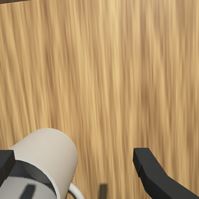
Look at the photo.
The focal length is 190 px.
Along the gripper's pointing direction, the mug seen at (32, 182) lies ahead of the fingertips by 10.8 cm.
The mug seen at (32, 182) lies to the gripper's left.
